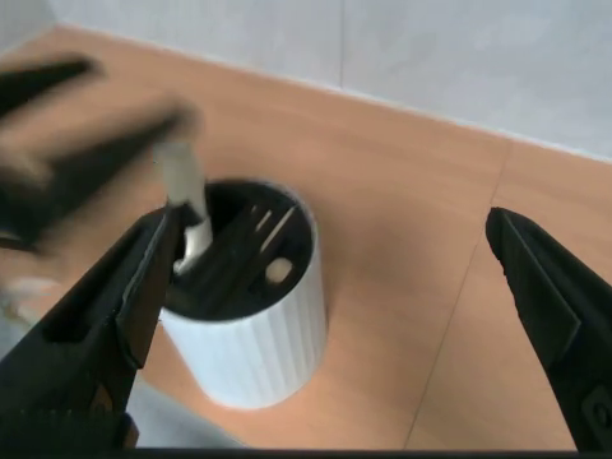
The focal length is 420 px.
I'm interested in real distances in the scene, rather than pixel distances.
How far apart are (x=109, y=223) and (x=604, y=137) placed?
0.733 meters

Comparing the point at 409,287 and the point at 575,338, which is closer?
the point at 575,338

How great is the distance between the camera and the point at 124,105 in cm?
81.2

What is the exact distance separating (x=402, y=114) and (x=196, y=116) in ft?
1.194

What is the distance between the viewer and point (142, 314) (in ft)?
0.320

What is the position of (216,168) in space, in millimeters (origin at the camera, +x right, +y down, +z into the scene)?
(-143, -97, 664)

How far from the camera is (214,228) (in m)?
0.362

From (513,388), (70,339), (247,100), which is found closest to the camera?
(70,339)

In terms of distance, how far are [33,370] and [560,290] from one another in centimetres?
10.6

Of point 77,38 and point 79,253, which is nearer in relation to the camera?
point 79,253

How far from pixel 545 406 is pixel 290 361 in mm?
257

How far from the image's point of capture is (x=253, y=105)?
77.1 centimetres

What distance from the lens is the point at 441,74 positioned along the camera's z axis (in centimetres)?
64.5

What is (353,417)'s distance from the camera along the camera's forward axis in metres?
0.421

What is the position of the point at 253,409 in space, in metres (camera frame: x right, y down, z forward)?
(-0.055, 0.187, 0.432)

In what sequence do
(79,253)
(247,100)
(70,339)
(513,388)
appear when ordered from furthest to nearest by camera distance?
(247,100)
(79,253)
(513,388)
(70,339)

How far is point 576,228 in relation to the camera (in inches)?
21.19

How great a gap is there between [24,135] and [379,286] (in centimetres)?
72.0

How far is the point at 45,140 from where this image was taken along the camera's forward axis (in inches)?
29.99

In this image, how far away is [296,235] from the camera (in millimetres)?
352

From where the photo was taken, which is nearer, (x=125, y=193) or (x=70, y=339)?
(x=70, y=339)

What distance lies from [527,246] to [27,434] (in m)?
0.109

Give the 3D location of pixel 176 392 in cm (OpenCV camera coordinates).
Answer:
(-14.0, 17.6, 45.1)
